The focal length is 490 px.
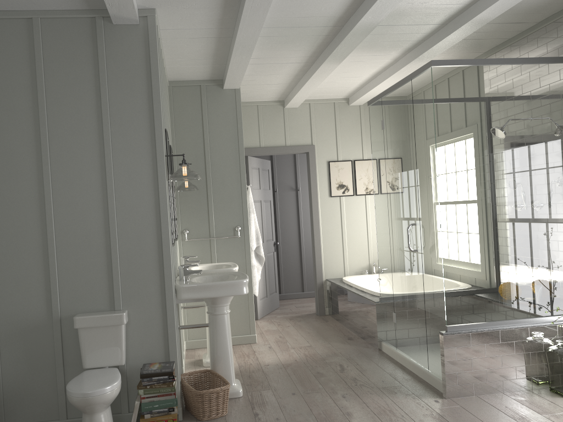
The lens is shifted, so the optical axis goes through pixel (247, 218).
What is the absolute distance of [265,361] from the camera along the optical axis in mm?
4471

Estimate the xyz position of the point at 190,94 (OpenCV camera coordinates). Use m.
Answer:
(-0.59, -1.29, 5.05)

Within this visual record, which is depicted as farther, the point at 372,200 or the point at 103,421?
the point at 372,200

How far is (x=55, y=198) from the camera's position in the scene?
3.19 metres

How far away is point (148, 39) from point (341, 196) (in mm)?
3680

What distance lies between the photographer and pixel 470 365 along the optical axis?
3.39 m

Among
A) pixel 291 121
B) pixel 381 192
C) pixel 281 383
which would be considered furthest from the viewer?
pixel 291 121

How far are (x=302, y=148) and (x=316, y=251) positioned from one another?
1.33 m

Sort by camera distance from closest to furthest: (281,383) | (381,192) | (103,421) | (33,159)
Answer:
(103,421)
(33,159)
(281,383)
(381,192)

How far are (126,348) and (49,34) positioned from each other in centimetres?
213

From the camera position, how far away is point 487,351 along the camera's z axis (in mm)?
3406

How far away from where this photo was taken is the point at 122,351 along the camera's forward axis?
10.3 feet

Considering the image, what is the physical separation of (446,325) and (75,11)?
330 centimetres

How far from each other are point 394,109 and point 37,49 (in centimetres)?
274

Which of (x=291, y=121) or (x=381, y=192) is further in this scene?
(x=291, y=121)

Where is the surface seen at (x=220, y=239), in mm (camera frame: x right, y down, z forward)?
(-280, 217, 5090)

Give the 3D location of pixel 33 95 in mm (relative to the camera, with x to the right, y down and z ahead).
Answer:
(-1396, -806, 3176)

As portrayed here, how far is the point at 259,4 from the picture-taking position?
307cm

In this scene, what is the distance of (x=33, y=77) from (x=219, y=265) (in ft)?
7.81

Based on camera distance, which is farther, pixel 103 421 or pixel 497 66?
pixel 497 66

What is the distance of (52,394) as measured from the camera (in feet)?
10.5

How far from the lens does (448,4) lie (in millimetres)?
3477

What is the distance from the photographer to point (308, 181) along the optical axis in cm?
629
